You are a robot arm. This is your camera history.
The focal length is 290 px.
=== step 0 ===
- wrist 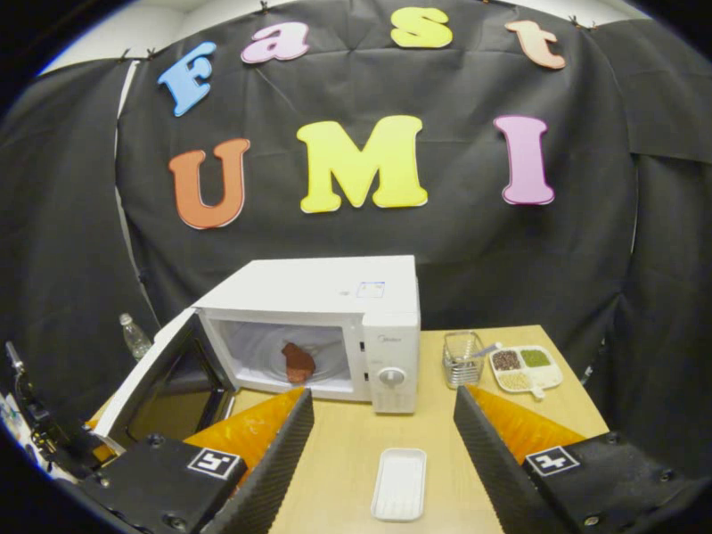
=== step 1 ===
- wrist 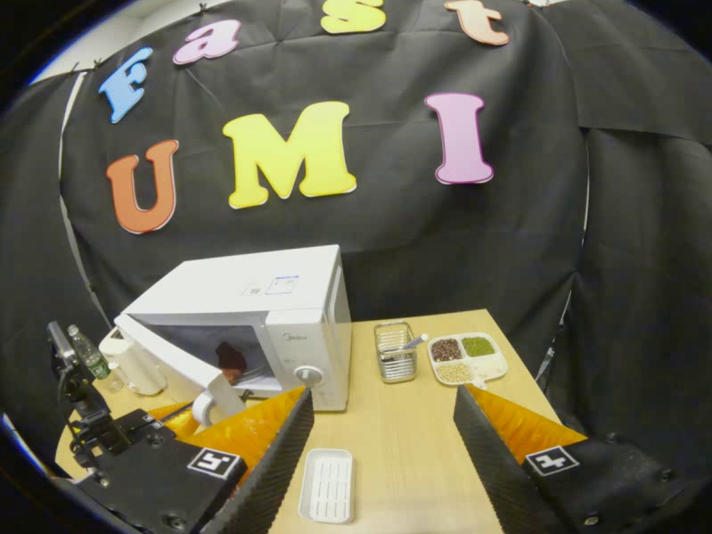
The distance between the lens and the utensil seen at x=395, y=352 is fifty-one centimetres.
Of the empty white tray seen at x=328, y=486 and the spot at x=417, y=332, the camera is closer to the empty white tray seen at x=328, y=486.
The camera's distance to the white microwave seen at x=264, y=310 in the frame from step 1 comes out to forty centimetres.
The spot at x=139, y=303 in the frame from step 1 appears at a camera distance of forty-five centimetres.
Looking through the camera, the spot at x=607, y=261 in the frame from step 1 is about sixty-two centimetres away.
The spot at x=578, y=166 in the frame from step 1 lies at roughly sixty-four centimetres from the camera.
